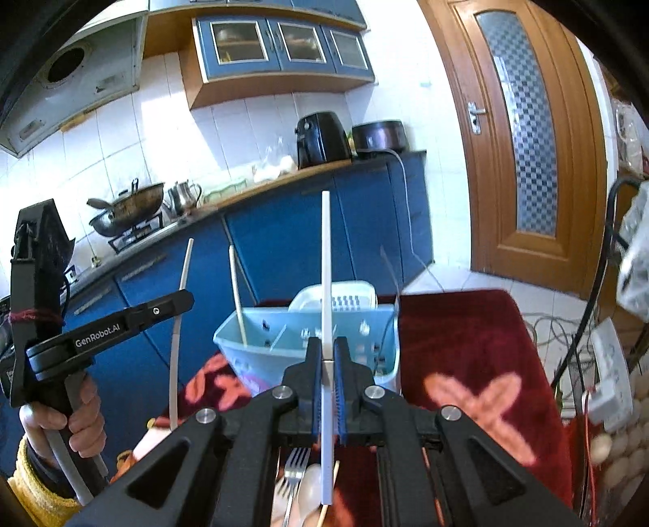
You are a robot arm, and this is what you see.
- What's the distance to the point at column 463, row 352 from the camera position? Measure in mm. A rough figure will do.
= 313
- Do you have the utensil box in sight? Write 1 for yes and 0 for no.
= 1
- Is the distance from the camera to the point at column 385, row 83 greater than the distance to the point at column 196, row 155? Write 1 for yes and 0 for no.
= 1
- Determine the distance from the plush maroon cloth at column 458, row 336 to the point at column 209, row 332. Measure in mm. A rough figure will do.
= 710
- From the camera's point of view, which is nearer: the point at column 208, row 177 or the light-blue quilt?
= no light-blue quilt in view
